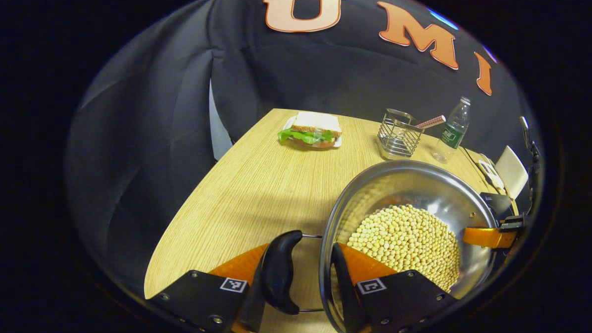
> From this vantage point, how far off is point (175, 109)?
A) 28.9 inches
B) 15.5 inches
B)
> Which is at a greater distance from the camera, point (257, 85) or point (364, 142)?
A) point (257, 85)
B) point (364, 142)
A)
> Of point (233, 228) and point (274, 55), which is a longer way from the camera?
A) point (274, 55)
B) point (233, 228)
A)
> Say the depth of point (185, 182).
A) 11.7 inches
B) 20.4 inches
B)
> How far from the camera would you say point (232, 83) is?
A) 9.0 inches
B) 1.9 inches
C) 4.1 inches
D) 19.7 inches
D)
